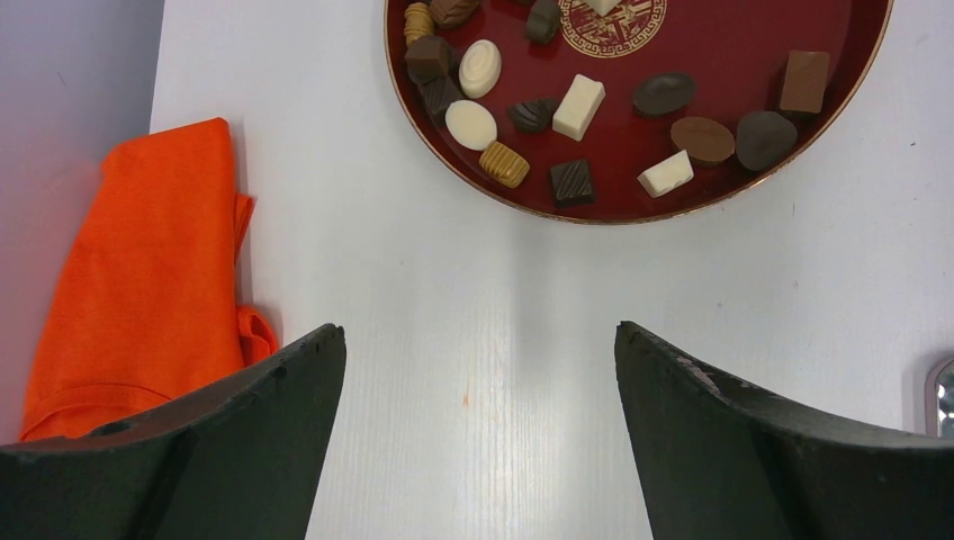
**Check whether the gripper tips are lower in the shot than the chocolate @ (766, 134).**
Yes.

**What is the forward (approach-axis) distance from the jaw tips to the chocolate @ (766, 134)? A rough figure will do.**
Approx. 15 cm.

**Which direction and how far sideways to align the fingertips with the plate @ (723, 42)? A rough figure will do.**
15 cm to the right or so.

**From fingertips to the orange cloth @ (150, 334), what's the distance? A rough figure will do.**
The orange cloth is 32 cm away.

